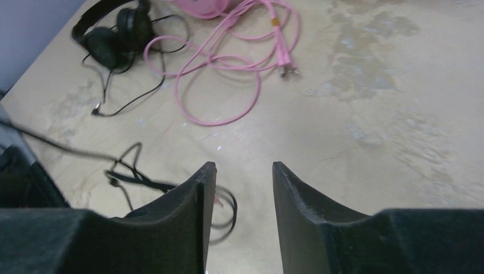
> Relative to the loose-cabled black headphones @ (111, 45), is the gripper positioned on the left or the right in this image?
right
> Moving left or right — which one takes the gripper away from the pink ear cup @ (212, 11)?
right
